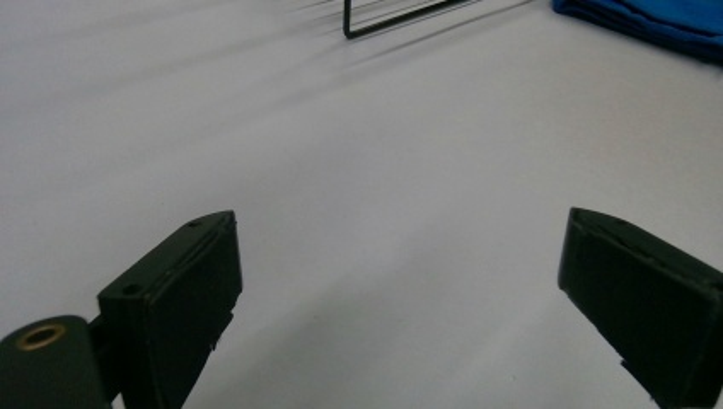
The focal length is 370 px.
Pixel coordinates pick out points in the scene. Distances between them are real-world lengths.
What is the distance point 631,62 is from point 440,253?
22.6 cm

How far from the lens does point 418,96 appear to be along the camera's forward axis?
0.22 metres

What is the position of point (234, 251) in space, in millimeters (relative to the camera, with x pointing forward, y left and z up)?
(89, 31, -11)

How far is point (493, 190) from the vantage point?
0.586 feet

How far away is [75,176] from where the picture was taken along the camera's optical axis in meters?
0.16

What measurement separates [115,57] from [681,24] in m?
0.39

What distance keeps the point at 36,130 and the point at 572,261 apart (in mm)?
231

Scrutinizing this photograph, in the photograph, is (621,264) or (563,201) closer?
(621,264)

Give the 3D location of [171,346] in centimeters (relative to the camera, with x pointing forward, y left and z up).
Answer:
(6.4, 3.3, -2.5)

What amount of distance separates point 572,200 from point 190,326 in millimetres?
175

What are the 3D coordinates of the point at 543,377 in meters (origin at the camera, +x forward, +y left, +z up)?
(0.129, -0.063, -0.060)

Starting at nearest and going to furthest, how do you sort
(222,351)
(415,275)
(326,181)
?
(222,351), (415,275), (326,181)

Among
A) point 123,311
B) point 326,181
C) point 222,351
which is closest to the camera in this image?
point 123,311

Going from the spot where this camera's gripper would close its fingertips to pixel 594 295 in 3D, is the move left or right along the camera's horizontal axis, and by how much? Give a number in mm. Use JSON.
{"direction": "right", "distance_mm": 41}

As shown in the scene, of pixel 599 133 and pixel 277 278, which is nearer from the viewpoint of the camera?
pixel 277 278

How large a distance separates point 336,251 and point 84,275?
0.10 metres

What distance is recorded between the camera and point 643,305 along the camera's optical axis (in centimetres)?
6.9

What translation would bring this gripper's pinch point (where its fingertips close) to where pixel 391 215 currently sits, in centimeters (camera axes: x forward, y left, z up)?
(5.1, -0.3, 0.3)

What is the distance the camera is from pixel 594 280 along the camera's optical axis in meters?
0.08

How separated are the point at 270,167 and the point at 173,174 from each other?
44 millimetres

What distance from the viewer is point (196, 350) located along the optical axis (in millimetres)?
72

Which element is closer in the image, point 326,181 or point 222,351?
point 222,351

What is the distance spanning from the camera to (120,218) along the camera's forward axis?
152 mm

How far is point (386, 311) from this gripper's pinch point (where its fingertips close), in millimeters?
41

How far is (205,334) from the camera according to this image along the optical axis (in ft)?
0.25

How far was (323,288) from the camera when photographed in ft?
0.47

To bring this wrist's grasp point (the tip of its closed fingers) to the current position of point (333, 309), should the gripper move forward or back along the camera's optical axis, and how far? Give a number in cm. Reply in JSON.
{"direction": "forward", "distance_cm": 2.4}
